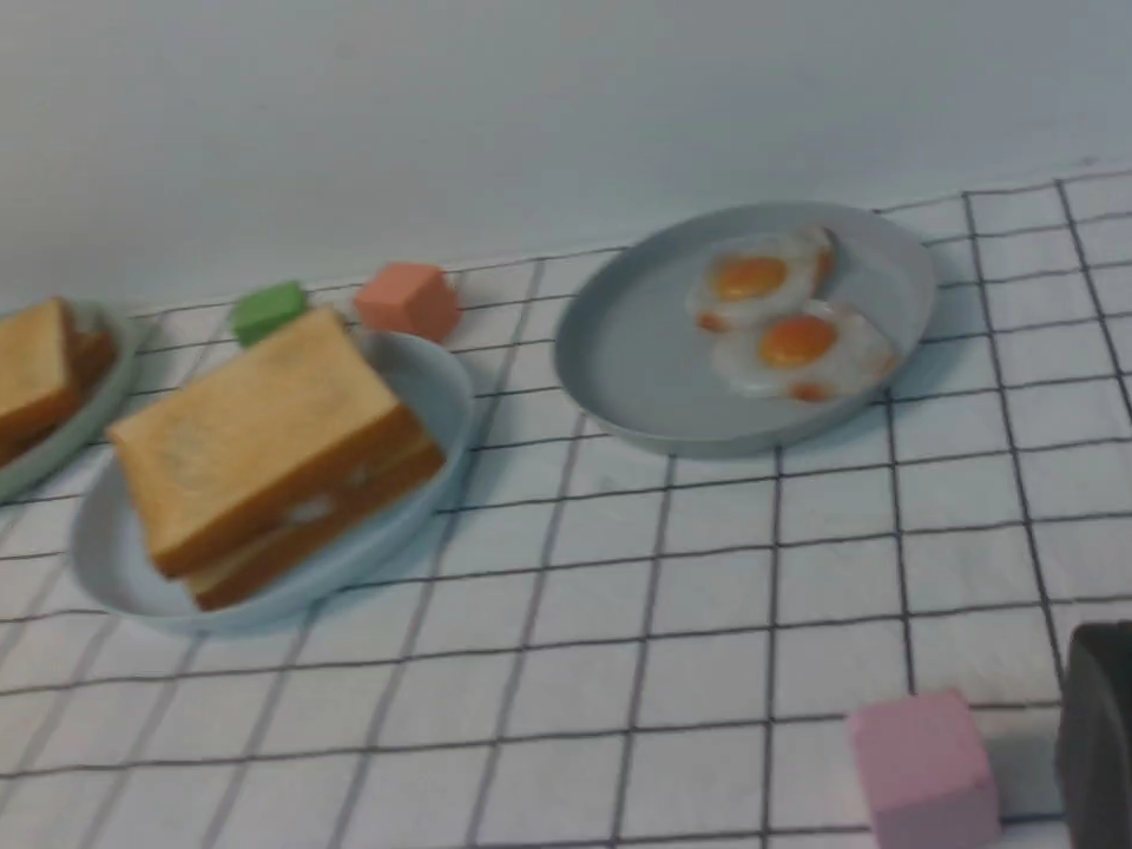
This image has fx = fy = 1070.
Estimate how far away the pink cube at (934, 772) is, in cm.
29.5
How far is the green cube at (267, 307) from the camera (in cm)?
54.8
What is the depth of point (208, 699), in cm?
42.3
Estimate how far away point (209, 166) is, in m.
0.621
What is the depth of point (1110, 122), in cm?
56.0
